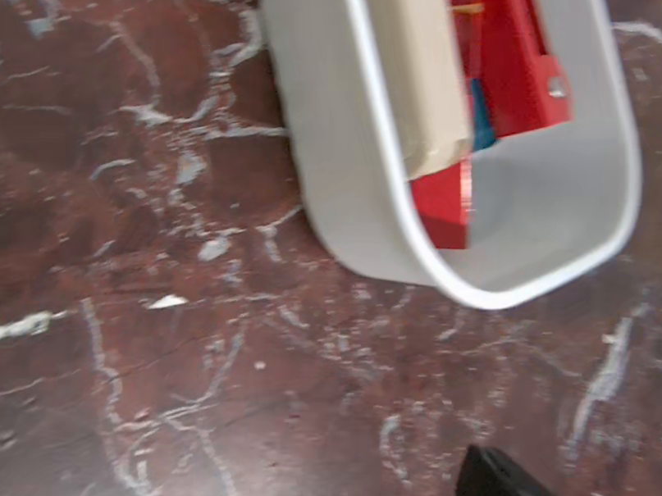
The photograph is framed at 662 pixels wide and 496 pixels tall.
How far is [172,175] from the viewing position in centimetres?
20.6

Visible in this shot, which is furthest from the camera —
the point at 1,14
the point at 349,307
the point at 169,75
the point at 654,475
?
the point at 654,475

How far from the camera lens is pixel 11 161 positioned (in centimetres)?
16.5

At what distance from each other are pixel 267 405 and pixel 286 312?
1.38 inches

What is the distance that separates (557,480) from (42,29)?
13.38 inches

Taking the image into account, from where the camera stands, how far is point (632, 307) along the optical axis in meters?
0.429

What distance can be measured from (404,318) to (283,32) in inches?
5.52

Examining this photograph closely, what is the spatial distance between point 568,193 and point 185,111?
7.78 inches

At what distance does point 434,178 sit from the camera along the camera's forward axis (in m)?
0.257

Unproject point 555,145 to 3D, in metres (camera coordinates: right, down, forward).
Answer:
(0.110, -0.052, 0.316)

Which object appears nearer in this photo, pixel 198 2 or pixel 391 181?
pixel 391 181

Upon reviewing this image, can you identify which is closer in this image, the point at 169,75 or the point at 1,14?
the point at 1,14

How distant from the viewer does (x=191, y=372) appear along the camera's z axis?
0.689 ft

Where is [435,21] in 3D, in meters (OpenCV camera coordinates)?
(0.036, -0.077, 0.206)

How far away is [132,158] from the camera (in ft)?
0.640

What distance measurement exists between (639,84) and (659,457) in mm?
241

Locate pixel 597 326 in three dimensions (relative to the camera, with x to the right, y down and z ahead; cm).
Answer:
(15.4, 4.0, 39.9)

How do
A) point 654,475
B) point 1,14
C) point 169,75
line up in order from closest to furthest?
point 1,14
point 169,75
point 654,475

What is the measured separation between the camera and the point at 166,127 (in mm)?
205

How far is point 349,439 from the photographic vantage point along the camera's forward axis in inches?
10.25

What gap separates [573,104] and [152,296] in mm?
227

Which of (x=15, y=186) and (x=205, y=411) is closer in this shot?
(x=15, y=186)

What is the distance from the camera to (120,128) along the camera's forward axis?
0.630 feet
